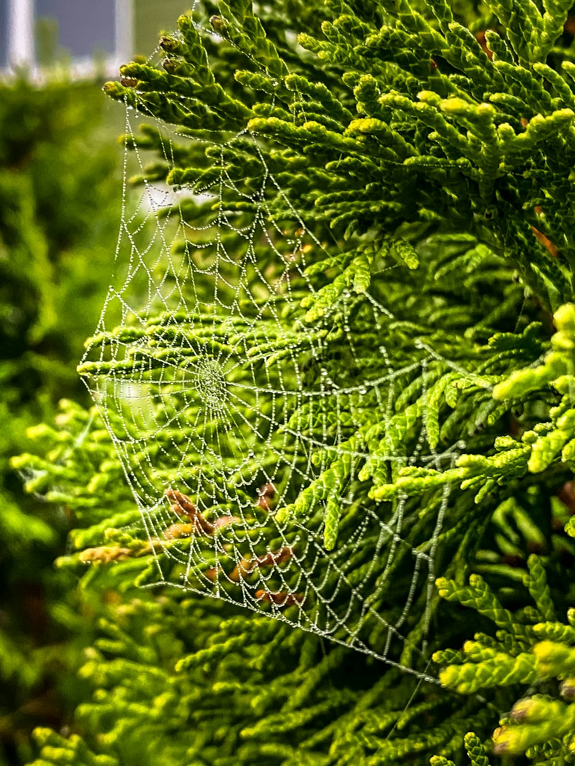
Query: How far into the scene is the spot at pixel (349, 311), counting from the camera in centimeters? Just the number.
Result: 28.5
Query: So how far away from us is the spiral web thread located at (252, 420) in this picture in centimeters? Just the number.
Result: 30.8
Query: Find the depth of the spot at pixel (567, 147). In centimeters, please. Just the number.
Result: 25.3
